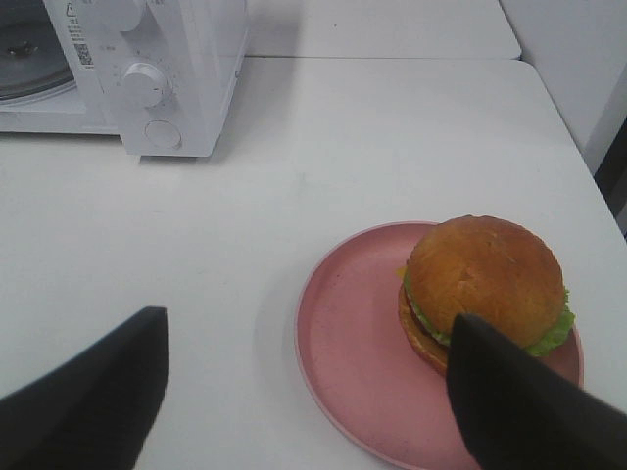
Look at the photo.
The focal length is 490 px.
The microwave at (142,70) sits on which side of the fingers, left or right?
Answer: Left
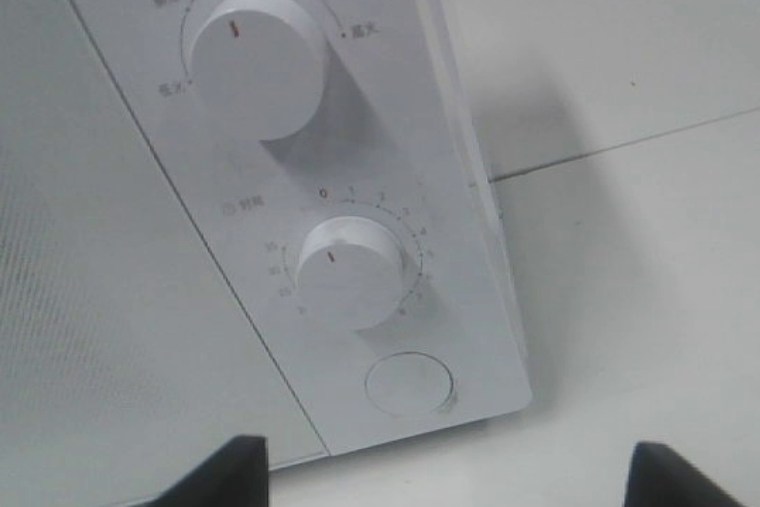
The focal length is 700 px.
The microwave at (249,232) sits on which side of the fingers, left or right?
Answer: Left
